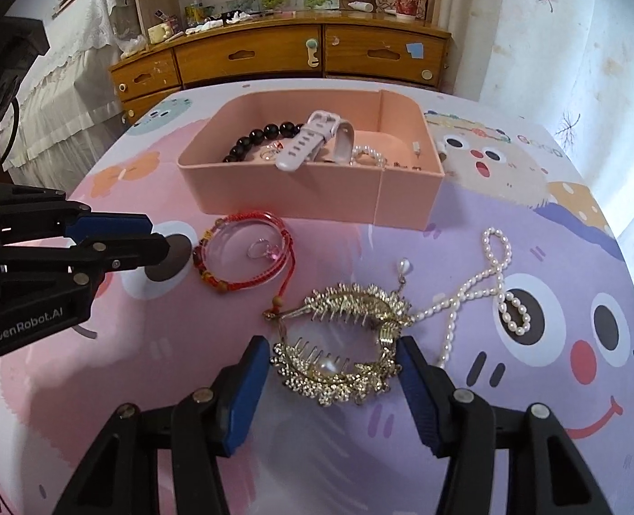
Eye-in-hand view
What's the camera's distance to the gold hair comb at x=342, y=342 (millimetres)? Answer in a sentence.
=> Looking through the camera, the gold hair comb at x=342, y=342 is about 140 millimetres away.
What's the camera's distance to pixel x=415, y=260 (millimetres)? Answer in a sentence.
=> Looking through the camera, pixel x=415, y=260 is about 167 millimetres away.
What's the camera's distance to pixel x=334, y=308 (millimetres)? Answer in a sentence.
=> Looking through the camera, pixel x=334, y=308 is about 146 millimetres away.
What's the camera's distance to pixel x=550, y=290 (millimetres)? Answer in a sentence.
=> Looking through the camera, pixel x=550, y=290 is about 147 millimetres away.
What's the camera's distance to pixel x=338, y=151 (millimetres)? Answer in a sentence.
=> Looking through the camera, pixel x=338, y=151 is about 209 millimetres away.
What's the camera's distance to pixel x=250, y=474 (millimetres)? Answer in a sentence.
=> Looking through the camera, pixel x=250, y=474 is about 101 millimetres away.
